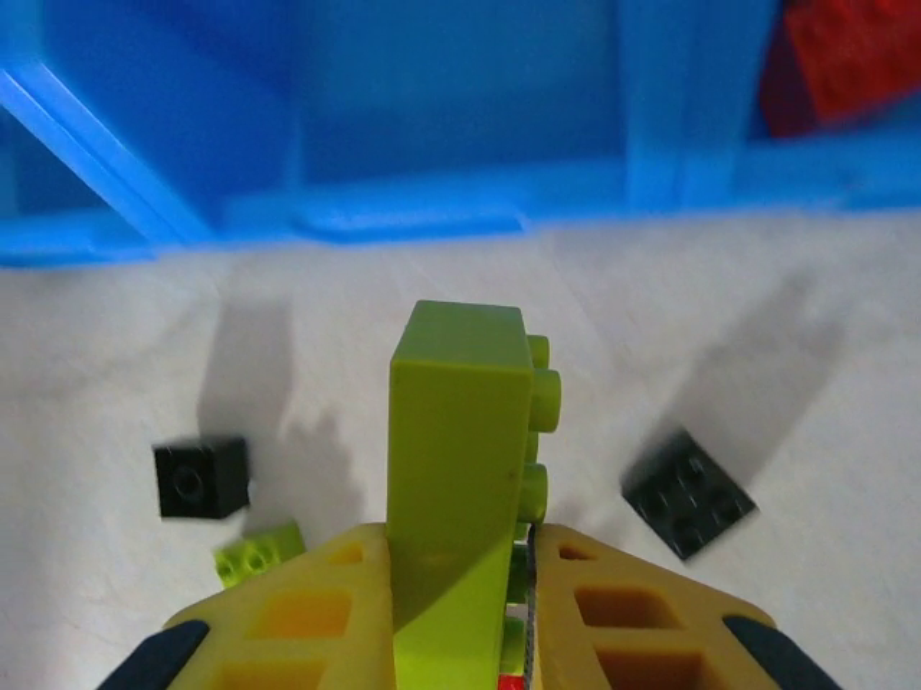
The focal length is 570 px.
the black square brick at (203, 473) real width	37 millimeters
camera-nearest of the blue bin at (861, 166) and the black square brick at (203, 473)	the blue bin
